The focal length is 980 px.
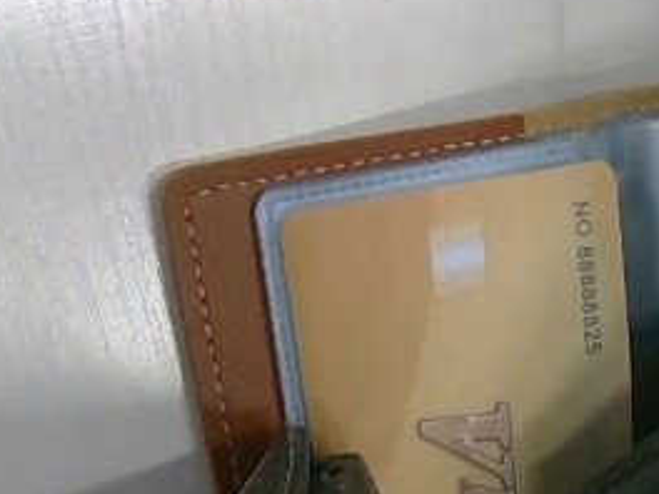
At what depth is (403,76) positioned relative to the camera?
0.510 ft

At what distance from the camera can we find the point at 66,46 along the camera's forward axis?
0.427 ft

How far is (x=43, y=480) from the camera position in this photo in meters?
0.133

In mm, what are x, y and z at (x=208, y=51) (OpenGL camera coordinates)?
(-17, 27, -139)

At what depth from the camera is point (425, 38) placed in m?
0.157

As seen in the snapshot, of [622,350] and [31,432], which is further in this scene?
[622,350]

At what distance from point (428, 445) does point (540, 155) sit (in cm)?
4.8

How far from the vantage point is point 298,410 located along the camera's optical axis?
0.475ft

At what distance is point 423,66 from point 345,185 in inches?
1.07

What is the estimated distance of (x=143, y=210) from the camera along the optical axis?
13.7 cm

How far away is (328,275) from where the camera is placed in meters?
0.143

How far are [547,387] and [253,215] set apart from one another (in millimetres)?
55

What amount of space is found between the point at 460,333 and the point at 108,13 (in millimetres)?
67

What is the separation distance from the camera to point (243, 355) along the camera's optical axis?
0.469ft

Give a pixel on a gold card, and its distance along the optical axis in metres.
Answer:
[502, 370], 0.152 metres

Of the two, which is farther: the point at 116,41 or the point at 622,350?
the point at 622,350

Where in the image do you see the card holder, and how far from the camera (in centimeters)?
(208, 305), 14.0 centimeters

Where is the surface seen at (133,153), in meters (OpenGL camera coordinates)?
(-0.026, 0.012, -0.136)
